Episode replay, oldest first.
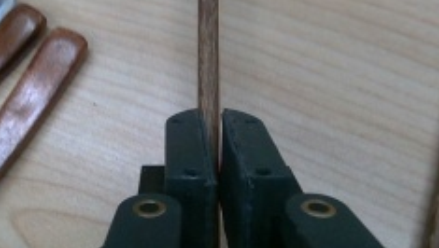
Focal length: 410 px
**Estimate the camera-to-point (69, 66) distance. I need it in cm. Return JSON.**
{"estimate_cm": 13.8}

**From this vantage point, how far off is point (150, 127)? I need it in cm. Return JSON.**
{"estimate_cm": 13.6}

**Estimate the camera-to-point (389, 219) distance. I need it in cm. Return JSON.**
{"estimate_cm": 12.8}

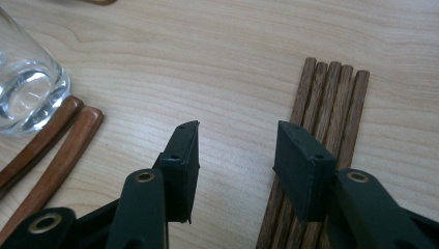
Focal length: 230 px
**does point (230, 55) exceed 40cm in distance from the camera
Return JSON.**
{"estimate": false}

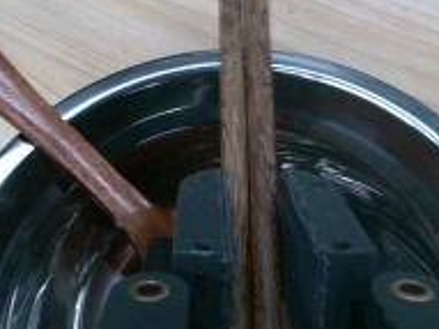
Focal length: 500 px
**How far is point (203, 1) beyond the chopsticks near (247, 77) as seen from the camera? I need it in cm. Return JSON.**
{"estimate_cm": 11.1}

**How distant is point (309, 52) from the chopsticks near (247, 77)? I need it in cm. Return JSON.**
{"estimate_cm": 10.0}

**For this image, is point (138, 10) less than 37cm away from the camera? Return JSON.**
{"estimate": true}

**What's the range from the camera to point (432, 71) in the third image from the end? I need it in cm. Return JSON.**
{"estimate_cm": 14.9}

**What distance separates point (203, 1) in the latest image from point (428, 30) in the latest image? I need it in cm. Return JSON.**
{"estimate_cm": 9.6}

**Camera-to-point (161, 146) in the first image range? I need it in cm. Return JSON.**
{"estimate_cm": 13.3}

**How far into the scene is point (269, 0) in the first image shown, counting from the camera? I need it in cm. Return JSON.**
{"estimate_cm": 16.0}

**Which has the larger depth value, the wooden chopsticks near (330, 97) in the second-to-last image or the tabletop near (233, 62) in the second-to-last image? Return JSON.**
{"estimate": "tabletop"}

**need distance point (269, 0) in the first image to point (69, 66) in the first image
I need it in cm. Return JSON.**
{"estimate_cm": 8.0}

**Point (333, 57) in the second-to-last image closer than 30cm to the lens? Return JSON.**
{"estimate": true}

